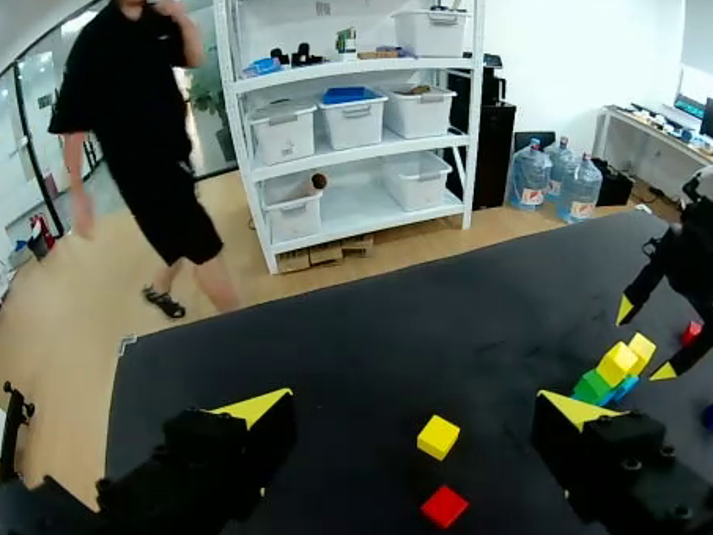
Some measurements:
dist the loose yellow cube near (438,435) to the red cube near (444,505)?
Options: 4 cm | 7 cm

7 cm

distance from camera to the red cube near (444,505)?
Options: 36 cm | 22 cm

22 cm

How much farther off is the point at (252,104) than the loose yellow cube near (438,435)?
Options: 133 cm | 90 cm | 61 cm

133 cm

Of the two, the point at (254,170) and the point at (213,164), which one is farther back?
Options: the point at (213,164) | the point at (254,170)

the point at (213,164)

